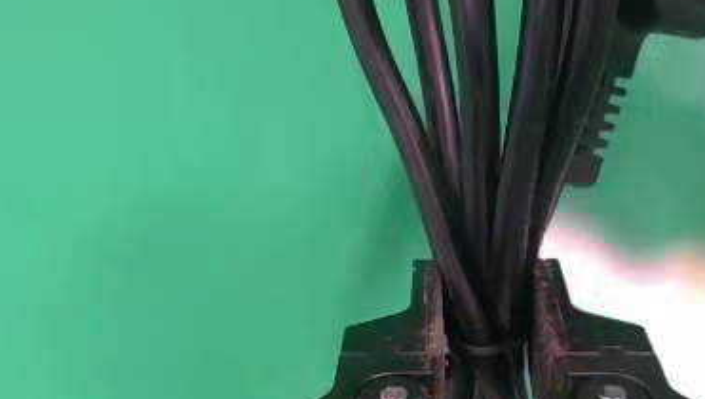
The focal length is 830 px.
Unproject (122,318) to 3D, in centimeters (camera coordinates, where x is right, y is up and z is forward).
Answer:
(-8.1, -4.3, 29.9)

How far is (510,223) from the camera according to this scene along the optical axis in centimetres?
14.4

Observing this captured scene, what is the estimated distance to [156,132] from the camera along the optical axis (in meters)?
0.282

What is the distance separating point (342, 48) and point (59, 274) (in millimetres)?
136

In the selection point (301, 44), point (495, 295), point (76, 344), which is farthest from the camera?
point (76, 344)

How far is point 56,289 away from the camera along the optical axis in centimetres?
30.9

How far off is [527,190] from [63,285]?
0.215 meters

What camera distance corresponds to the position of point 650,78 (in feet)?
0.714

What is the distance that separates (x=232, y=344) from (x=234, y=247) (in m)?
0.034

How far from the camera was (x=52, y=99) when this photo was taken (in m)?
0.297

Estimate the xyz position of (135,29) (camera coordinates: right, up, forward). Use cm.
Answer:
(-6.8, 5.4, 27.9)

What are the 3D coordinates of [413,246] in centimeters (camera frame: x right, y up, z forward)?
(1.9, -1.4, 25.3)

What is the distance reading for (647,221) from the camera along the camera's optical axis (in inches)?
8.75

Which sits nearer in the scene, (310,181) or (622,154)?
(622,154)

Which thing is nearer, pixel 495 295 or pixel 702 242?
pixel 495 295

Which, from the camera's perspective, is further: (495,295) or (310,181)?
(310,181)

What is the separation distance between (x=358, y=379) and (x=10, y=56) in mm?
223

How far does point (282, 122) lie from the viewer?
10.39 inches

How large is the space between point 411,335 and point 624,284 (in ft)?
0.361

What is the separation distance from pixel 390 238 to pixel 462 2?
0.126 metres

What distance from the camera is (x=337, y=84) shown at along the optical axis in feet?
0.836

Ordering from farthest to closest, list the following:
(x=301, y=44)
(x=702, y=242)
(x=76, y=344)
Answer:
1. (x=76, y=344)
2. (x=301, y=44)
3. (x=702, y=242)

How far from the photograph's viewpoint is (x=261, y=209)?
0.890ft
